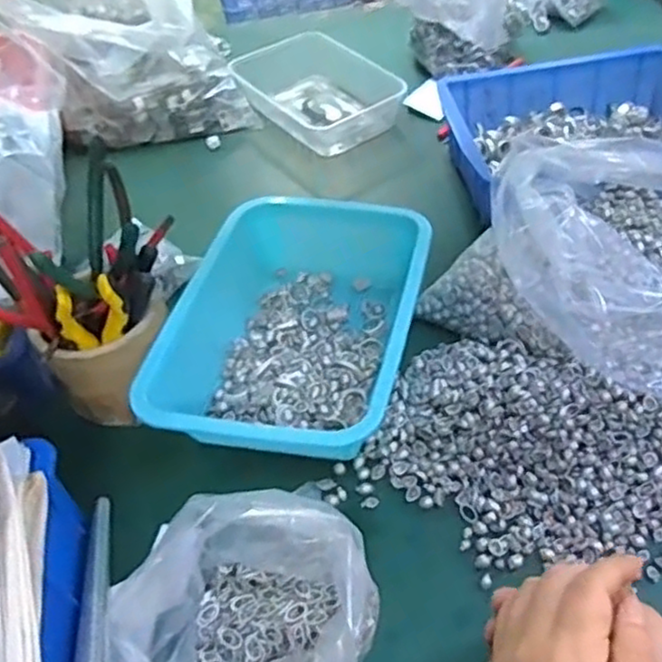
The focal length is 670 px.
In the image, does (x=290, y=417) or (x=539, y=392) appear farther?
(x=290, y=417)

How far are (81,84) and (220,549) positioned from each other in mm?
612

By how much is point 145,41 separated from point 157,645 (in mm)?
656

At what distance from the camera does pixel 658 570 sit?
42.8 centimetres

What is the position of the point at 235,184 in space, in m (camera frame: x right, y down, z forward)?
(-0.101, -0.166, 0.795)

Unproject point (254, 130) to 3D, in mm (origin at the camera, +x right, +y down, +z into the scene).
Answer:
(-86, -247, 862)

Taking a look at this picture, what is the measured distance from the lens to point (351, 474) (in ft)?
1.723

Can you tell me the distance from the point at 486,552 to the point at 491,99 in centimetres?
52.9

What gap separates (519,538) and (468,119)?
1.655ft

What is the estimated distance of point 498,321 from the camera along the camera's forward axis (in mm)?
558

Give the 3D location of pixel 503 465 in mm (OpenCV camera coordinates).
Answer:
(135, 103, 494)

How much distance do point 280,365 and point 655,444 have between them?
320 millimetres

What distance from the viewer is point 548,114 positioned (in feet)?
2.452

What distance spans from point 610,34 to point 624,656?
897mm

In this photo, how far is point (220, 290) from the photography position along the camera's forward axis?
616mm

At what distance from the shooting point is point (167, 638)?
0.433 m

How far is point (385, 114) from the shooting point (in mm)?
852

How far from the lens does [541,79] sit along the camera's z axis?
753 mm

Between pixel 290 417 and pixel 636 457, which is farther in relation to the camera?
pixel 290 417

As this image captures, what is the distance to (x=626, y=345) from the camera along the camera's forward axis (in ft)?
1.677
